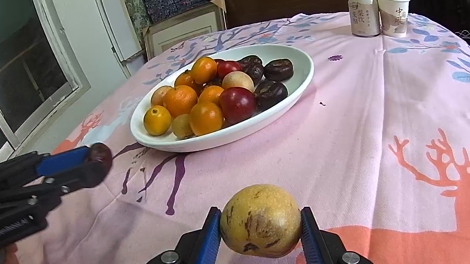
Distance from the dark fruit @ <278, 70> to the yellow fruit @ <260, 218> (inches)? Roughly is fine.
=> It's about 9 in.
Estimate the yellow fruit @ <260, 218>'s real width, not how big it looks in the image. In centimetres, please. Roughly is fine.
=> The yellow fruit @ <260, 218>: about 4 cm.
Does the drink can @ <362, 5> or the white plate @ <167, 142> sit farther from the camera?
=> The drink can is the more distant one.
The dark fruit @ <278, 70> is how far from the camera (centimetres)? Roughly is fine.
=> Its depth is about 30 cm.
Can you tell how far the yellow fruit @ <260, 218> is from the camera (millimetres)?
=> 101 mm, roughly.
